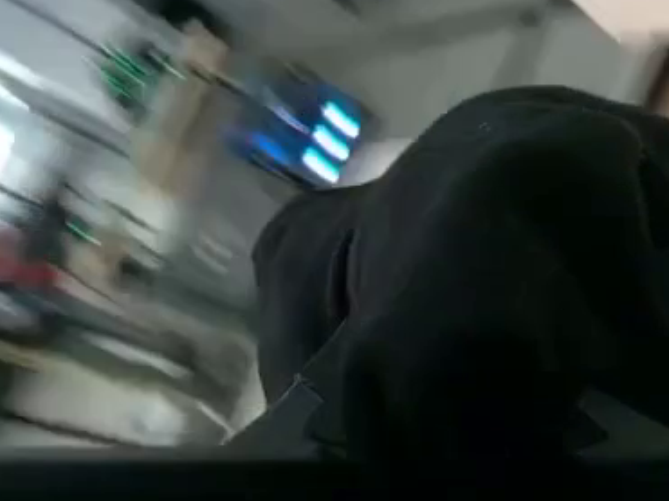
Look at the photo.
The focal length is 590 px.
> Any idea how far the spot at pixel column 17, row 258 is from the spot at pixel column 199, row 53? Give it in m. No need to be exact.
1.3 m
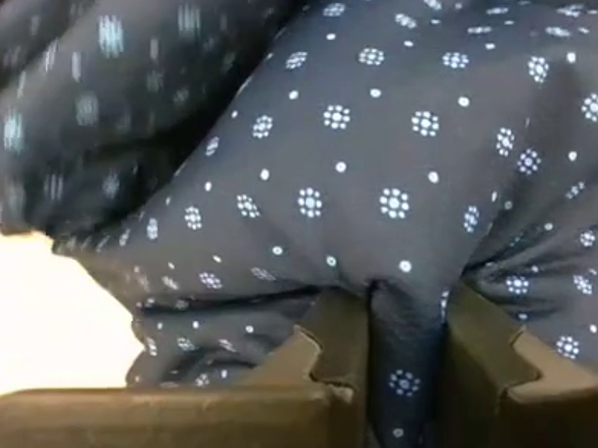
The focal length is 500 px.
> Any idea how far the spot at pixel column 130, row 26 is from the spot at pixel column 291, row 370? Give it in m. No need to be exact.
0.1 m
